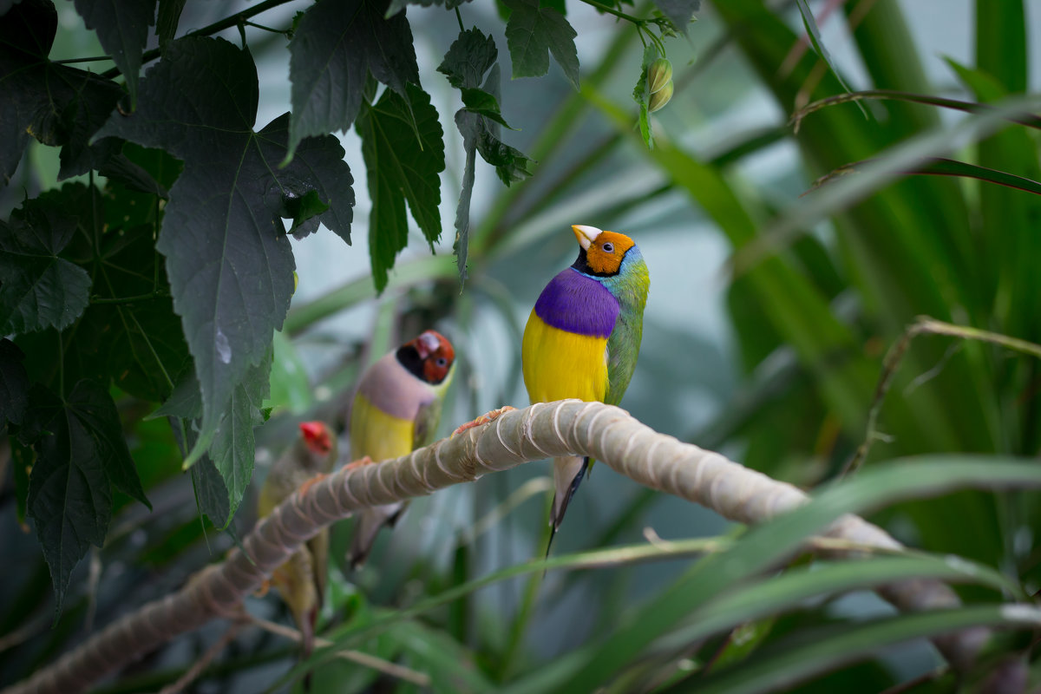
Q1. Can I get the width of the perched bird at (587, 337)?
A1. 1.6 inches

Q2. Depth-wise, the thin branch at (348, 655) or the perched bird at (587, 337): which comes first?
A2. The perched bird

